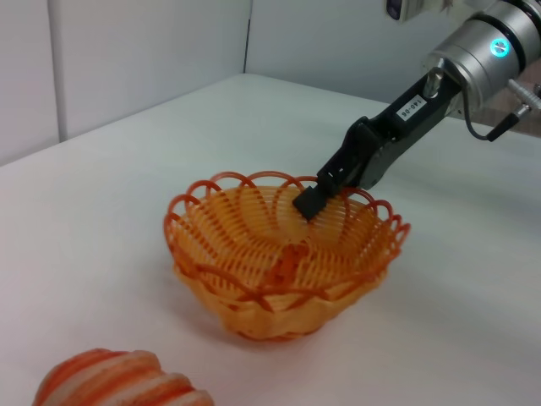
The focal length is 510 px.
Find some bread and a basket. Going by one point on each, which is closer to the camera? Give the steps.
Bread: pixel (100, 376), depth ≈ 20.7 cm
Basket: pixel (276, 274), depth ≈ 32.8 cm
Depths: 20.7 < 32.8
Closer to the camera: bread
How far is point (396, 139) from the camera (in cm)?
33.1
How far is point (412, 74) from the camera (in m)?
0.761
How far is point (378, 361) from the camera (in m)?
0.284
